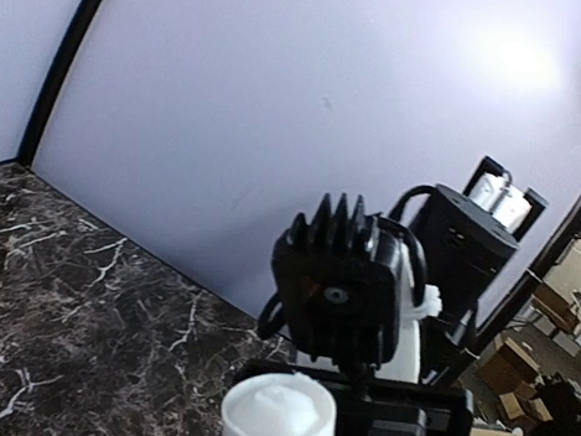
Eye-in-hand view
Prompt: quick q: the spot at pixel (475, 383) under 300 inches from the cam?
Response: Yes.

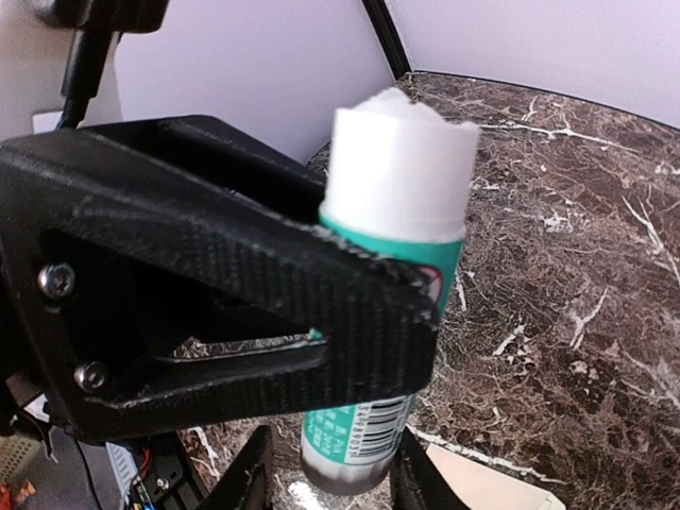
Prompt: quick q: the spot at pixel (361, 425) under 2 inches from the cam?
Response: No.

